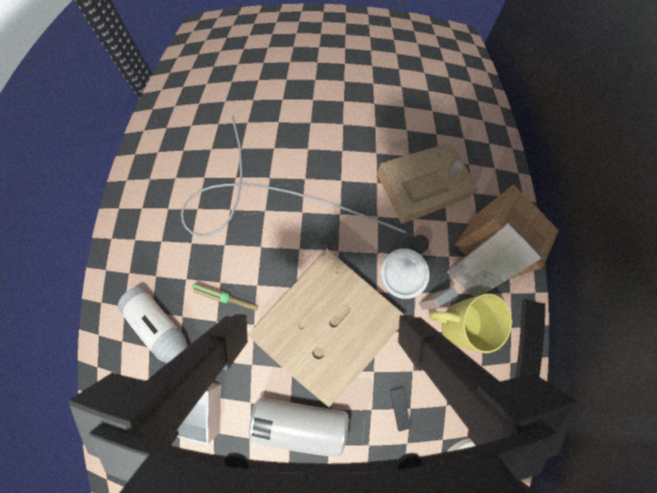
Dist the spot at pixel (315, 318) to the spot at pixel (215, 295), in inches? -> 5.9
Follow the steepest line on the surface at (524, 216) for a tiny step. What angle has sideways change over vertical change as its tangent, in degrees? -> 90
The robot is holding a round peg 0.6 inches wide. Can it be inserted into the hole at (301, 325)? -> nope
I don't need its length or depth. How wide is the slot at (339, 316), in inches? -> 0.5
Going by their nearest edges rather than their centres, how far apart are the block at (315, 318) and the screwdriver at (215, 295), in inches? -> 0.7
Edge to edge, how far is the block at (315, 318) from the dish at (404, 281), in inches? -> 0.6
